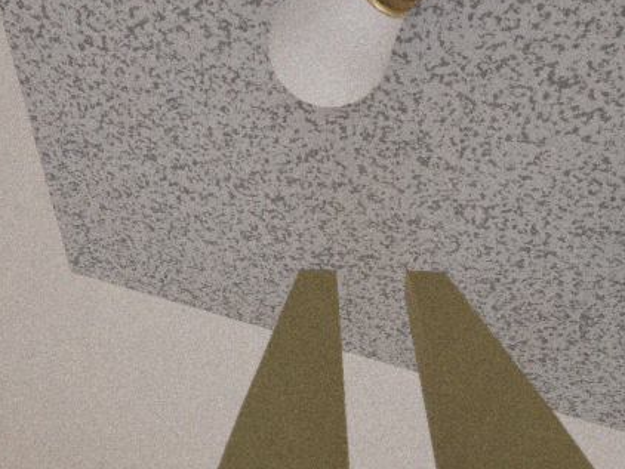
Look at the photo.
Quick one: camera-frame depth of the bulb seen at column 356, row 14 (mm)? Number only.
124
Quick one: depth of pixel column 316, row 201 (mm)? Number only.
209
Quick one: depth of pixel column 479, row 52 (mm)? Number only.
151
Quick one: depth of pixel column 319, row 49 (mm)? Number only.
128
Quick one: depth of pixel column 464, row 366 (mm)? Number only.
75
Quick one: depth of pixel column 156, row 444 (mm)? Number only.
2414
